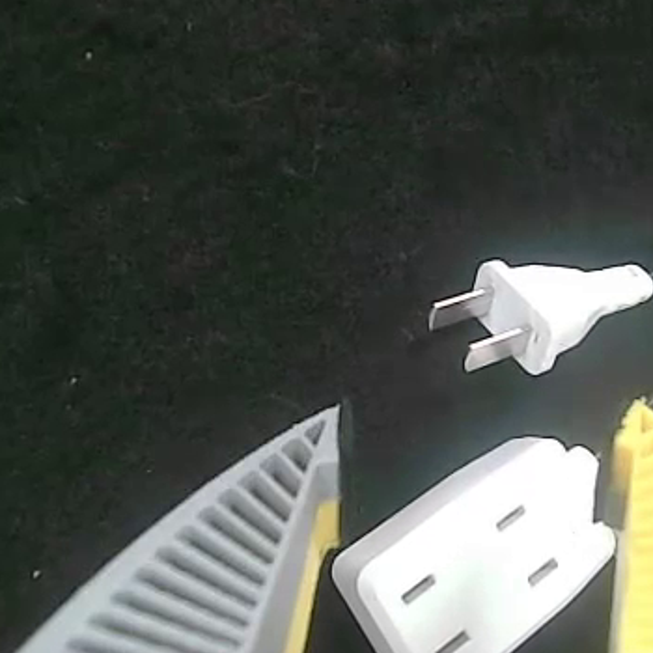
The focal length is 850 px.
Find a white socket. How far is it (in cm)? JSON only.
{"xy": [474, 596], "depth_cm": 14.6}
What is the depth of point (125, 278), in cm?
15.0
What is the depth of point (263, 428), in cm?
15.5
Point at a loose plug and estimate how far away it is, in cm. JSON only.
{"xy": [536, 303], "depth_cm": 15.9}
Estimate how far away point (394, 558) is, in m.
0.14
